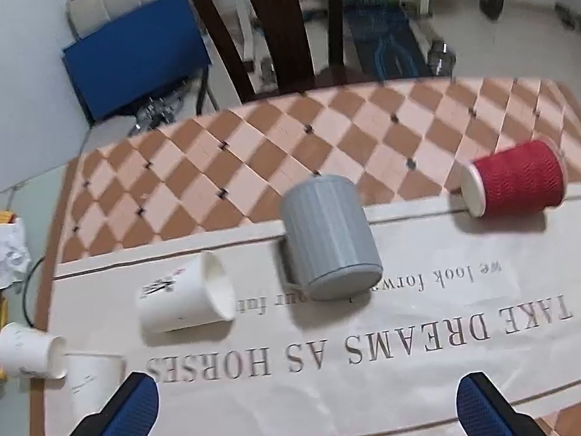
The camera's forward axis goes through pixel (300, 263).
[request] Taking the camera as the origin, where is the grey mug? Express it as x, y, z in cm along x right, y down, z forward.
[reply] (2.2, -1.2, 30.5)
